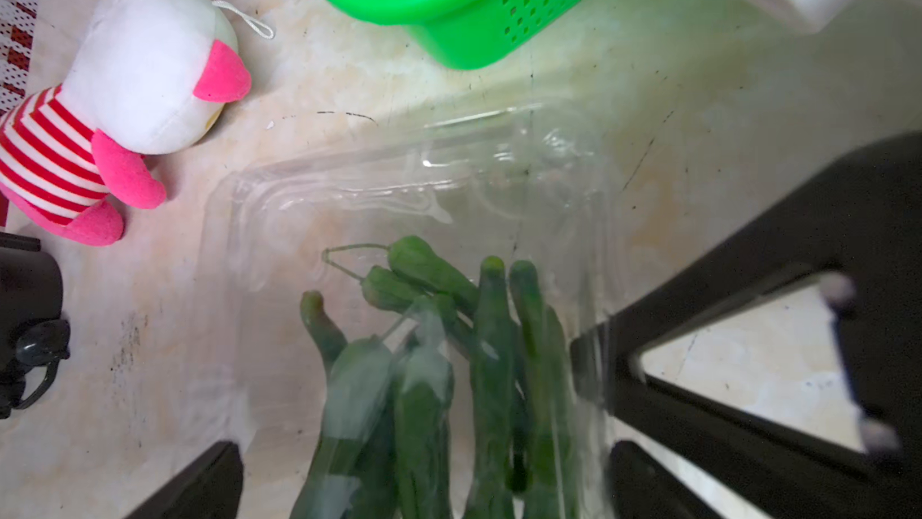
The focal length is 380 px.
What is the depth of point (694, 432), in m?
0.085
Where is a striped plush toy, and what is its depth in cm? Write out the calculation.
Location: (156, 74)
Edge pixels: (30, 218), (219, 1)
Size in pixels = √((219 − 30)² + (218 − 1)²) = 288 px
Physical size ≈ 19.4 cm
Distance from the camera = focal length × physical size / size in pixels = 380 × 19.4 / 288 = 25.6 cm
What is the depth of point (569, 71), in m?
0.213
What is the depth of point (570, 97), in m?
0.210
